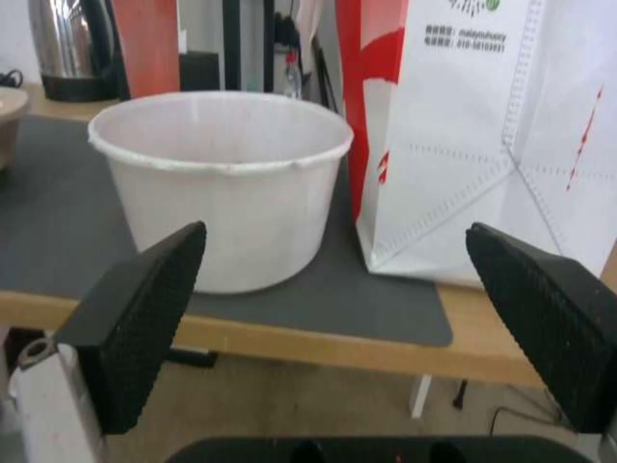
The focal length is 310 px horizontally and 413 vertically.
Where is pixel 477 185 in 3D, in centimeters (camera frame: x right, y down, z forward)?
(13.0, -2.7, 24.2)

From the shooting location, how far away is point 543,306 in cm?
8.4

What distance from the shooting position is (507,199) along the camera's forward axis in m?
0.241

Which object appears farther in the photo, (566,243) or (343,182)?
(343,182)

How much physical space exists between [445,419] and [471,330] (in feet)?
3.896

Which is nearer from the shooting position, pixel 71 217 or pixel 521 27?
pixel 521 27

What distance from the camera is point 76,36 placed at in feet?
2.280

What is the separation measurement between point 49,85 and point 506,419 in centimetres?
170.5

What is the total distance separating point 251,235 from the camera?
0.219 m

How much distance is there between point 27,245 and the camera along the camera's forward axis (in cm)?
29.6

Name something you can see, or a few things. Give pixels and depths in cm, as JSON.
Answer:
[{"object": "wide white bowl", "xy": [222, 187], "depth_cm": 19.5}, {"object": "takeout bag", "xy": [489, 129], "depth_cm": 23.1}]

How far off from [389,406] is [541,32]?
3.993 feet

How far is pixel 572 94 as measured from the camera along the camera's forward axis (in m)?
0.218

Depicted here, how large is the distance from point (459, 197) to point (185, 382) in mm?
1223

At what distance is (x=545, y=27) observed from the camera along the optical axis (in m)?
0.211

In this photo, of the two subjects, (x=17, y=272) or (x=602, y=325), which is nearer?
(x=602, y=325)

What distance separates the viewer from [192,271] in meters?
0.106

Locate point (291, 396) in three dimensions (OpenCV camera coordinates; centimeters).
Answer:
(-7.5, 48.4, 122.3)
